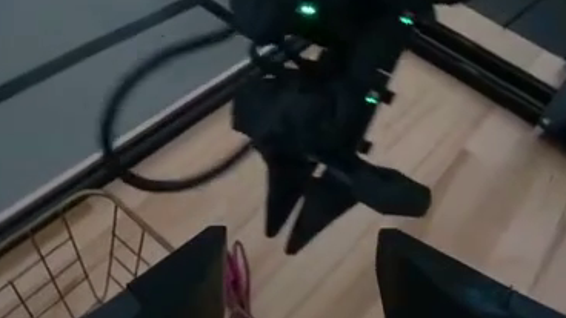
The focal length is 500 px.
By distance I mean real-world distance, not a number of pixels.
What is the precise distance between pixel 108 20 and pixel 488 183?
5.803 feet

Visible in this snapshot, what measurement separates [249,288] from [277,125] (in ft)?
0.662

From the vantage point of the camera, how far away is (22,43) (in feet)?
5.936

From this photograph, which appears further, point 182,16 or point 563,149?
point 182,16

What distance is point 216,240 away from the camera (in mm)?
97

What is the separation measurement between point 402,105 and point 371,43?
338mm

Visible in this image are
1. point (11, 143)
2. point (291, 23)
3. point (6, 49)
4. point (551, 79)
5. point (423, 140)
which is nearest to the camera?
point (291, 23)

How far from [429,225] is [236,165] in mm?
221

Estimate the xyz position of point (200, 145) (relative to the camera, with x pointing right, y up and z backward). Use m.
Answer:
(-0.093, 0.015, -0.559)

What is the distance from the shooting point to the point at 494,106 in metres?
0.693

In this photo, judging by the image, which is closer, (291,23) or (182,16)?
(291,23)

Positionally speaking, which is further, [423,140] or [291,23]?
[423,140]

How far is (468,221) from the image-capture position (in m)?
0.559

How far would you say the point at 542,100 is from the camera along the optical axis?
70.5cm

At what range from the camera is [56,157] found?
4.982ft

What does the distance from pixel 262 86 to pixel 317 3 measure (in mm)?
64

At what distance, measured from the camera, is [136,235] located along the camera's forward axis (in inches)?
18.65

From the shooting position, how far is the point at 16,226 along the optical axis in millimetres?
443

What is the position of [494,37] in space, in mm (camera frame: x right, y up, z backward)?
(331, 190, -796)

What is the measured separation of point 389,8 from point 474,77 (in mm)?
435

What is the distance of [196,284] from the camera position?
0.075 meters

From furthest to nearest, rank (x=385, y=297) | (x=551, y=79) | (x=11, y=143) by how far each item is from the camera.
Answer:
(x=11, y=143), (x=551, y=79), (x=385, y=297)

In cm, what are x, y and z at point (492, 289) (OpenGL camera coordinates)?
(3.2, -2.0, -7.7)
